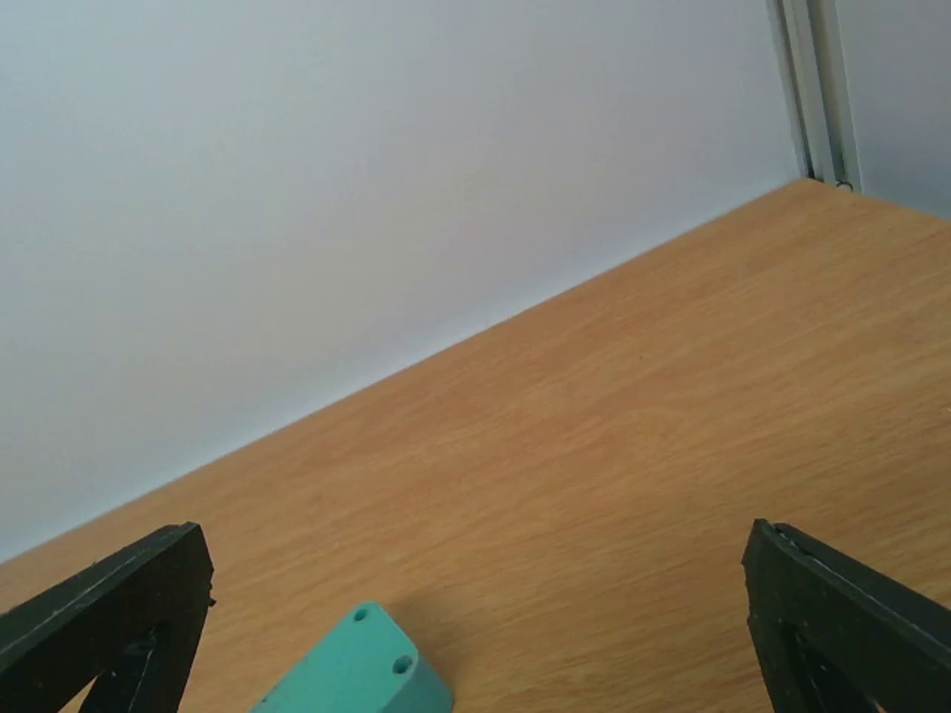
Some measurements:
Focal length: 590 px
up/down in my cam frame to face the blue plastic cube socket down
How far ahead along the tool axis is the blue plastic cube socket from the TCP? about 7.1 centimetres
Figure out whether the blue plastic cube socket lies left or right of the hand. left
